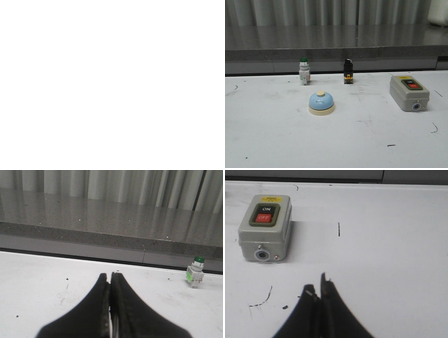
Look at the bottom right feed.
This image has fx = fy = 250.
the grey switch box at x=265, y=227 distance from lens (cm) = 30.2
relative depth the point at x=230, y=229 wrt the point at x=227, y=280 (cm) = 7.8
z offset the point at x=364, y=242 from the point at x=264, y=329 (cm) = 11.6
the point at x=318, y=249 z distance from camera (cm) = 35.5
the point at x=264, y=329–the grey switch box at x=265, y=227 distance (cm) = 12.0
est. distance the point at x=364, y=242 to the point at x=317, y=229 (cm) = 7.7
